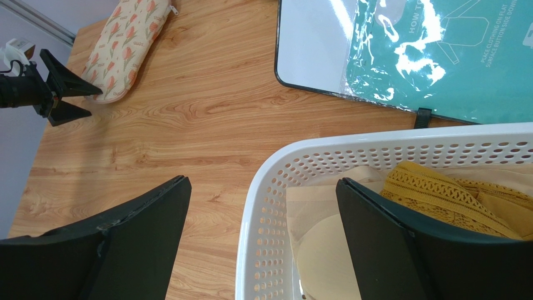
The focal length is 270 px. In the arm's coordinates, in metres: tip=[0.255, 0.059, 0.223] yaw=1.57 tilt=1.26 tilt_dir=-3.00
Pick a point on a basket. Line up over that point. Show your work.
Basket: pixel (375, 147)
Going straight down, the gripper lands at: (326, 211)
Error right in the image ≈ 0.059 m
Error up in the image ≈ 0.057 m
Image right, in the arm's axes = (cos(yaw), sin(yaw)) = (cos(1.57), sin(1.57)) = (0.001, 1.000)
Image up, in the arm's axes = (-sin(yaw), cos(yaw)) = (-1.000, 0.001)
Move = error right × image right + error up × image up = 0.059 × (0.001, 1.000) + 0.057 × (-1.000, 0.001) = (-0.057, 0.059) m
Target = tip + move = (0.255, 0.059) + (-0.057, 0.059) = (0.198, 0.118) m
Distance to move = √((-0.057)² + 0.059²) = 0.082 m
Already lined up (within 0.02 m)? 0.082 ≥ 0.02, so no
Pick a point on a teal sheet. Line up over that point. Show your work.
Teal sheet: pixel (438, 56)
Going straight down, the gripper lands at: (326, 211)
Error right in the image ≈ 0.132 m
Error up in the image ≈ 0.146 m
Image right, in the arm's axes = (cos(yaw), sin(yaw)) = (cos(1.57), sin(1.57)) = (0.001, 1.000)
Image up, in the arm's axes = (-sin(yaw), cos(yaw)) = (-1.000, 0.001)
Move = error right × image right + error up × image up = 0.132 × (0.001, 1.000) + 0.146 × (-1.000, 0.001) = (-0.146, 0.132) m
Target = tip + move = (0.255, 0.059) + (-0.146, 0.132) = (0.109, 0.191) m
Distance to move = √((-0.146)² + 0.132²) = 0.197 m
Already lined up (within 0.02 m)? 0.197 ≥ 0.02, so no
